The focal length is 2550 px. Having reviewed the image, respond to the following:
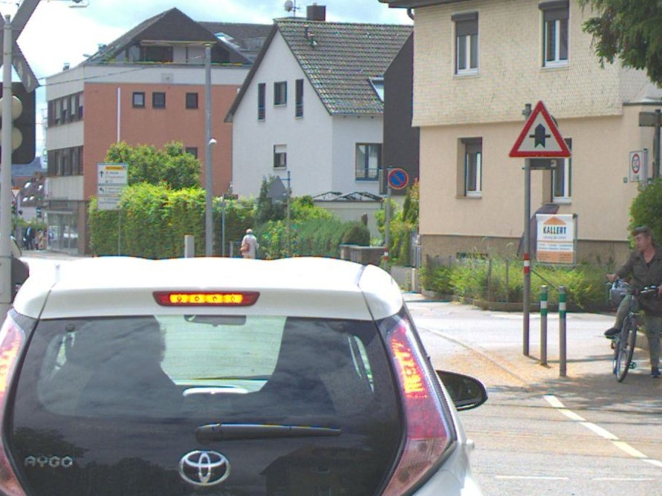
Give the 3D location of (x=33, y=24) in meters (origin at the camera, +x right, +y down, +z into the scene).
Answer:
(-3.68, -2.75, 31.45)

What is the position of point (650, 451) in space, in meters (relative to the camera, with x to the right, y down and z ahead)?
(2.59, 1.64, 20.62)

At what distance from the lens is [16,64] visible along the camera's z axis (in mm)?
31587

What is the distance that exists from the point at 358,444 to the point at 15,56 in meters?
25.2

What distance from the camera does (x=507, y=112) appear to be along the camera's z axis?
188ft

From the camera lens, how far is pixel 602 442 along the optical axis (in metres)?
21.3

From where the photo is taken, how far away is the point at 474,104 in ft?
192

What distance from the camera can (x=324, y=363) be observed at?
6.91 m

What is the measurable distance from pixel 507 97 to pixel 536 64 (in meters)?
1.56

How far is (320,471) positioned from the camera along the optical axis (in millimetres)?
6777

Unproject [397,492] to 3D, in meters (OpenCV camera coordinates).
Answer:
(0.18, 0.67, 6.95)

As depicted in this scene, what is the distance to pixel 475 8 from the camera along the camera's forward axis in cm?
5864

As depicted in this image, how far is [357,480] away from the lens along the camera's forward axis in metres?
6.75

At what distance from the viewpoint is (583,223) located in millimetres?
52103
